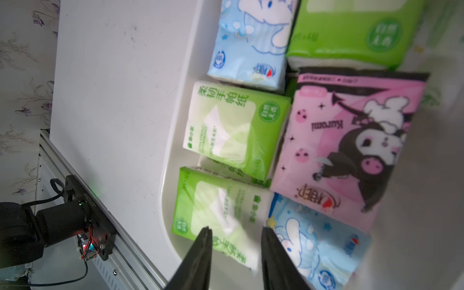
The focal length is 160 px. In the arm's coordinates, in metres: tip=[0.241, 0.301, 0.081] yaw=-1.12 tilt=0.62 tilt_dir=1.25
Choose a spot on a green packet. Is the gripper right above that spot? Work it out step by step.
Green packet: pixel (216, 205)
Spot straight below the gripper: (242, 225)
Offset right in the picture ≈ -0.018 m
Offset up in the picture ≈ 0.010 m
Picture right, in the arm's axes = (cos(yaw), sin(yaw)) = (cos(-1.12), sin(-1.12)) = (0.436, -0.900)
Picture up, in the arm's axes = (-sin(yaw), cos(yaw)) = (0.900, 0.436)
Move = offset right * picture right + offset up * picture up = -0.018 * (0.436, -0.900) + 0.010 * (0.900, 0.436) = (0.001, 0.021) m
Goal = tip + move = (0.241, 0.301) + (0.001, 0.021) = (0.242, 0.322) m
Distance to move = sqrt(0.001^2 + 0.021^2) = 0.021 m
Lined up (within 0.02 m)? 0.021 >= 0.02, so no
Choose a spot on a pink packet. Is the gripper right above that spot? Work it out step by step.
Pink packet: pixel (352, 140)
Spot straight below the gripper: (242, 225)
Offset right in the picture ≈ 0.057 m
Offset up in the picture ≈ 0.054 m
Picture right, in the arm's axes = (cos(yaw), sin(yaw)) = (cos(-1.12), sin(-1.12)) = (0.436, -0.900)
Picture up, in the arm's axes = (-sin(yaw), cos(yaw)) = (0.900, 0.436)
Move = offset right * picture right + offset up * picture up = 0.057 * (0.436, -0.900) + 0.054 * (0.900, 0.436) = (0.073, -0.028) m
Goal = tip + move = (0.241, 0.301) + (0.073, -0.028) = (0.314, 0.273) m
Distance to move = sqrt(0.073^2 + (-0.028)^2) = 0.078 m
Lined up (within 0.02 m)? 0.078 >= 0.02, so no
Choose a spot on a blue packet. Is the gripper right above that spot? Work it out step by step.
Blue packet: pixel (247, 42)
Spot straight below the gripper: (242, 225)
Offset right in the picture ≈ 0.003 m
Offset up in the picture ≈ 0.107 m
Picture right, in the arm's axes = (cos(yaw), sin(yaw)) = (cos(-1.12), sin(-1.12)) = (0.436, -0.900)
Picture up, in the arm's axes = (-sin(yaw), cos(yaw)) = (0.900, 0.436)
Move = offset right * picture right + offset up * picture up = 0.003 * (0.436, -0.900) + 0.107 * (0.900, 0.436) = (0.098, 0.044) m
Goal = tip + move = (0.241, 0.301) + (0.098, 0.044) = (0.339, 0.345) m
Distance to move = sqrt(0.098^2 + 0.044^2) = 0.107 m
Lined up (within 0.02 m)? 0.107 >= 0.02, so no
